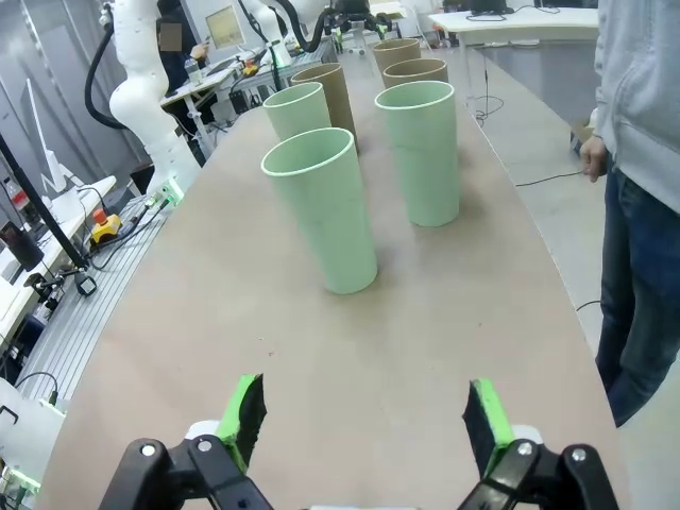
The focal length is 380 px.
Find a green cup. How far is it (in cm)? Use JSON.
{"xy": [312, 170], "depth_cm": 30.3}
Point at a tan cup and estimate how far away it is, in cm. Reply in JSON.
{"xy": [438, 68], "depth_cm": 43.6}
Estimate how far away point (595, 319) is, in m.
1.25
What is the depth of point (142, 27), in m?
0.77
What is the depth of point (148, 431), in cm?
34.7
